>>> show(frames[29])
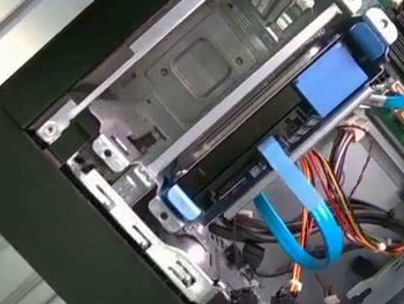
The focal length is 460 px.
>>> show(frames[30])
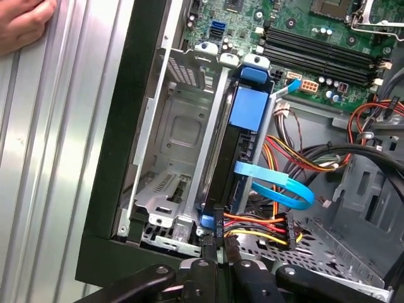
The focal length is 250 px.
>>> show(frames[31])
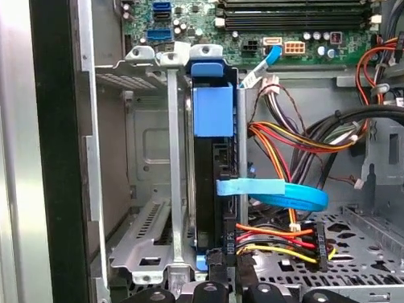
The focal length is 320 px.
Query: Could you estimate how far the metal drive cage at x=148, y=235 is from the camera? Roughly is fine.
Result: 23 cm.
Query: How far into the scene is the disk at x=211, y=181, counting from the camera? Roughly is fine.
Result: 18 cm.
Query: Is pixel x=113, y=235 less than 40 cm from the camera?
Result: Yes.
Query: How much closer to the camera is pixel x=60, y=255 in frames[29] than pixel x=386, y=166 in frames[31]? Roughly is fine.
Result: 9 cm.
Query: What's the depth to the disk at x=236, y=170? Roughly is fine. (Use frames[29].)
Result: 20 cm.
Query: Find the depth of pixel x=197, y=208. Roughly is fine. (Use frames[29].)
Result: 20 cm.
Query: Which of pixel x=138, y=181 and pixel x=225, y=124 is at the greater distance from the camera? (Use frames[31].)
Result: Pixel x=138, y=181.
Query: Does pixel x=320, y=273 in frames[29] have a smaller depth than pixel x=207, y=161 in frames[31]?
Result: No.
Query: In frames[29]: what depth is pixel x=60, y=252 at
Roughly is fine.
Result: 19 cm.
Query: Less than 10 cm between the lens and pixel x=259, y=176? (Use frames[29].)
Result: No.
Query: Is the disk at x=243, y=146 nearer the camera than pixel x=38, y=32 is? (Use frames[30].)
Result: Yes.
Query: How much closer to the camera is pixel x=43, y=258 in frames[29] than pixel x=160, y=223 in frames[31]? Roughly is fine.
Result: 7 cm.
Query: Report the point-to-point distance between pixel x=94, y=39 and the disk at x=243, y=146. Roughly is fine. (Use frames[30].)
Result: 27 cm.
